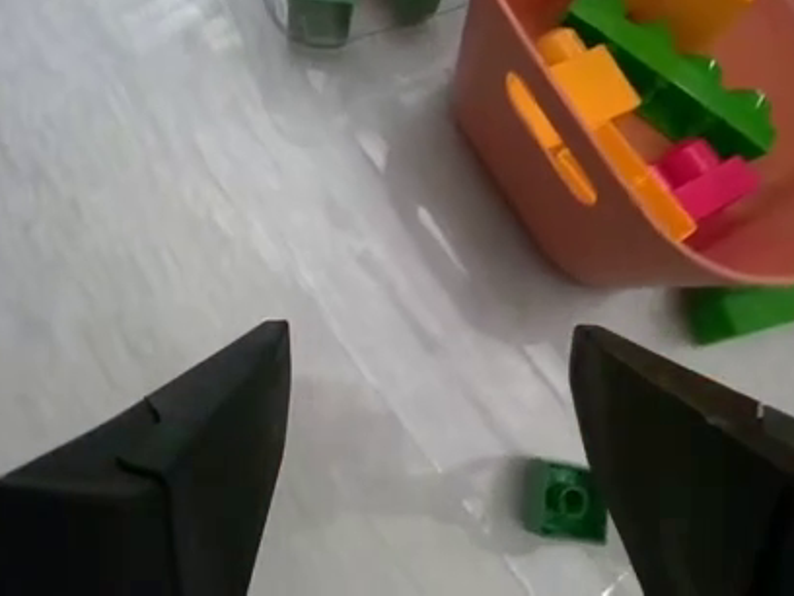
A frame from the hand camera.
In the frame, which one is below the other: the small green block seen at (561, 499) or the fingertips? The small green block seen at (561, 499).
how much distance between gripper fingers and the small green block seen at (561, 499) 21.6 cm.
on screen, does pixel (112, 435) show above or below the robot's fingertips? Below.
